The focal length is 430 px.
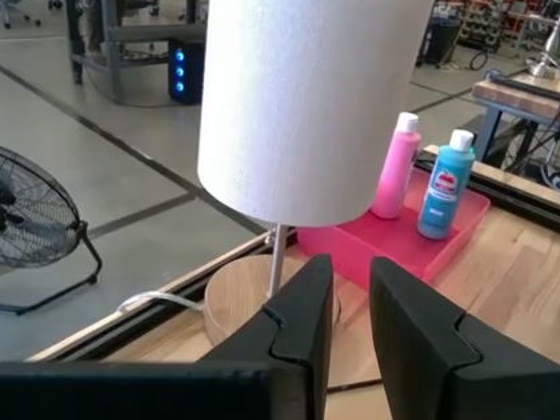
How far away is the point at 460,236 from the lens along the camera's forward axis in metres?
0.566

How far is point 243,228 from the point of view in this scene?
2.272m

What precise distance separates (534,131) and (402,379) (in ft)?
9.389

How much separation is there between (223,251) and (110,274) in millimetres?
496

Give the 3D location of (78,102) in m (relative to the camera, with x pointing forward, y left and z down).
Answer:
(3.589, 1.620, -0.870)

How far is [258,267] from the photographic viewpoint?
49.0 cm

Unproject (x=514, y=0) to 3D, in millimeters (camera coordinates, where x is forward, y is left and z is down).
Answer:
(4971, -2834, -2539)

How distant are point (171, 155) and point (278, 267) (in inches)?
103.75

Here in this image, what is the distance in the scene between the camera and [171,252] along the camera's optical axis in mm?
2028

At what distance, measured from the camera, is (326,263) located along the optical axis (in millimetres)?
100

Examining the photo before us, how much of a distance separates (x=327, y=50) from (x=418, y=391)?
0.227 m

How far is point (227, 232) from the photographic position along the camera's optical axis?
7.278 feet

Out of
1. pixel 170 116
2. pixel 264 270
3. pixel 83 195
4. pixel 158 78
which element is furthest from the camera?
pixel 158 78

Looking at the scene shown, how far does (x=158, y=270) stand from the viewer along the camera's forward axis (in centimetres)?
191.4

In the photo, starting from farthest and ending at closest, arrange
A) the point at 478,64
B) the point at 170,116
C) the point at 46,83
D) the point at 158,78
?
the point at 478,64, the point at 158,78, the point at 46,83, the point at 170,116

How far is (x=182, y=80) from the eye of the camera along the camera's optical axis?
12.279ft

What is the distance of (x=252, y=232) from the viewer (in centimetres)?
224.3

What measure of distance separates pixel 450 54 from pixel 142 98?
12.734ft

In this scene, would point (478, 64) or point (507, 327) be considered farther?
point (478, 64)

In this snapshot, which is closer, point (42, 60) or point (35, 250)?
point (35, 250)

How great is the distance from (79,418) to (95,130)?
3431 mm

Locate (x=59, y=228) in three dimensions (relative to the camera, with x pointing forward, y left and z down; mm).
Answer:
(1586, 779, 66)
